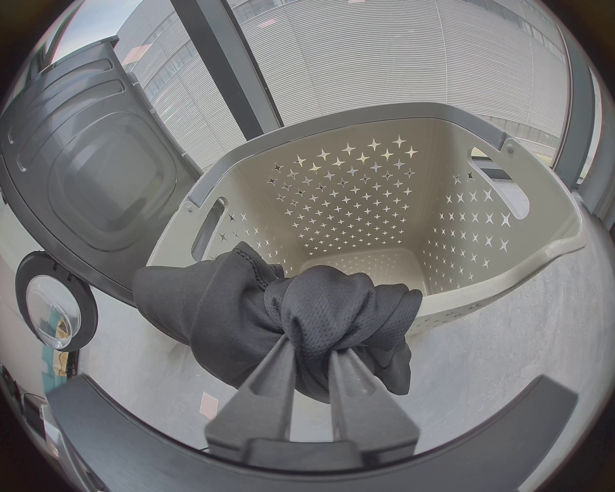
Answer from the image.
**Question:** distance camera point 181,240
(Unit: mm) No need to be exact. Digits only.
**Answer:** 167

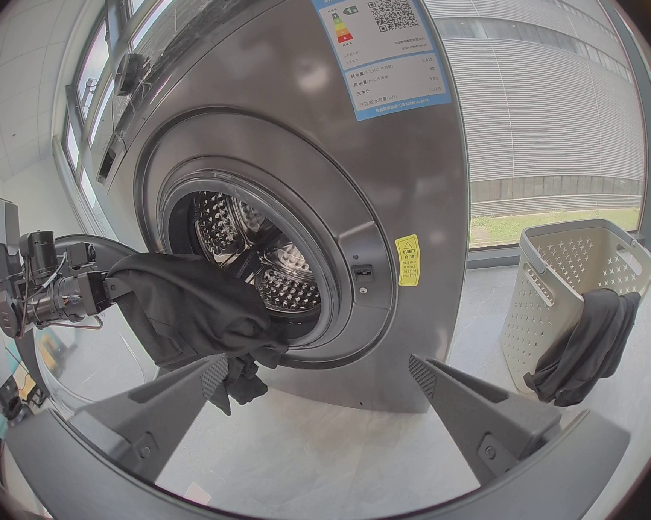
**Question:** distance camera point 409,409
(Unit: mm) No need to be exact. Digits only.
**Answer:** 380

